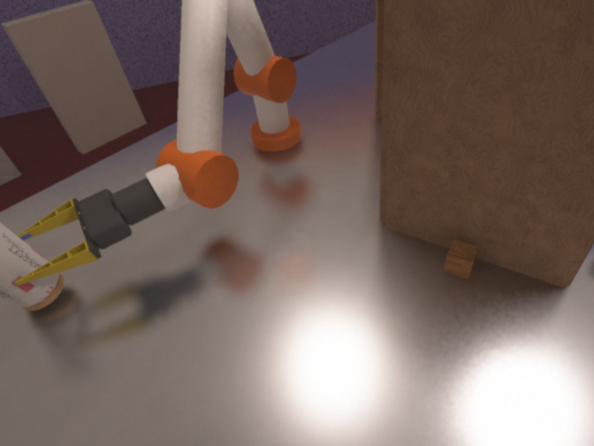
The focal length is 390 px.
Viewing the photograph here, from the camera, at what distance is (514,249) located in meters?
0.54

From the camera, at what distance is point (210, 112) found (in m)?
0.61

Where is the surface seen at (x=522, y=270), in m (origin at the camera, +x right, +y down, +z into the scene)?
(0.334, 0.070, 0.550)

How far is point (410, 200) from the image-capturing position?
592mm

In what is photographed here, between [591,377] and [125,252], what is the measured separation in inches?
28.14

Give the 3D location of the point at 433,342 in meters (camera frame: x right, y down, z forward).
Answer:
(0.180, 0.157, 0.498)

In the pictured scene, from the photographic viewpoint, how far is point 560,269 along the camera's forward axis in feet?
1.68

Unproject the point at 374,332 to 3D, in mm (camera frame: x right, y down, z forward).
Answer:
(106, 149, 521)

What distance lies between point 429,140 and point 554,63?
0.17m

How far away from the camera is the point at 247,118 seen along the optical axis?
3.325ft

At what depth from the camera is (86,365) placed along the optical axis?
54.8 cm

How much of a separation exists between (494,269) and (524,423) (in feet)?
0.73

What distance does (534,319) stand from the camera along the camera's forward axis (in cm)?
50.0

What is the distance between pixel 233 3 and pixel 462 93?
1.420 feet

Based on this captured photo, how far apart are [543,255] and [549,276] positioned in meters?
0.04

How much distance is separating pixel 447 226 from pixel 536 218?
0.13 metres

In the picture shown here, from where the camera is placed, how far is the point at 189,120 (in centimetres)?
60.9

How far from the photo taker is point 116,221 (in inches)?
22.87
